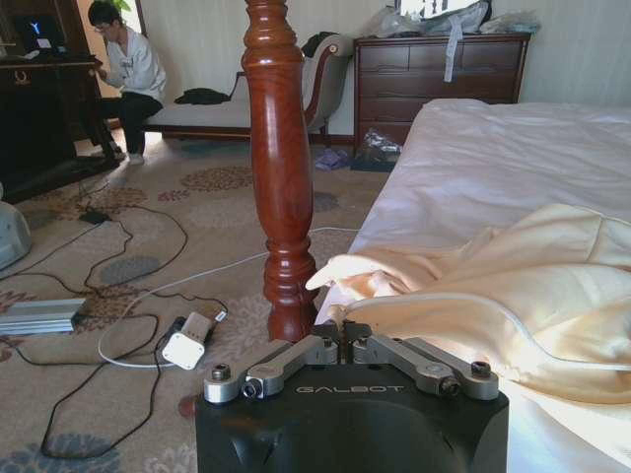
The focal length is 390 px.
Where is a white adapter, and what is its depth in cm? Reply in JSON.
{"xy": [182, 350], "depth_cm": 111.0}
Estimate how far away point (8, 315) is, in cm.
131.5
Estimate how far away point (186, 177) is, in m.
2.82
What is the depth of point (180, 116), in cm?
322.3
